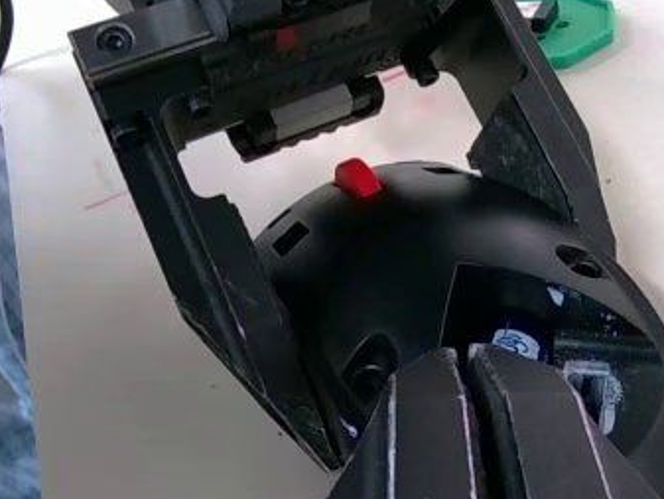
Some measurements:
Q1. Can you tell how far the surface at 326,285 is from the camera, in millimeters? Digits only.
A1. 143

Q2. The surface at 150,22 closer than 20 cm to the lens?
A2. yep

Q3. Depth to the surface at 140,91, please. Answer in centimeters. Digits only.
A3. 14.4

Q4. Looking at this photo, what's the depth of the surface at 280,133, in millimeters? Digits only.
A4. 175

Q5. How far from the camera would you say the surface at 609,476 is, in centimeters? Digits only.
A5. 6.5

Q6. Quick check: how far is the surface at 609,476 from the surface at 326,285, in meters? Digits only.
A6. 0.083

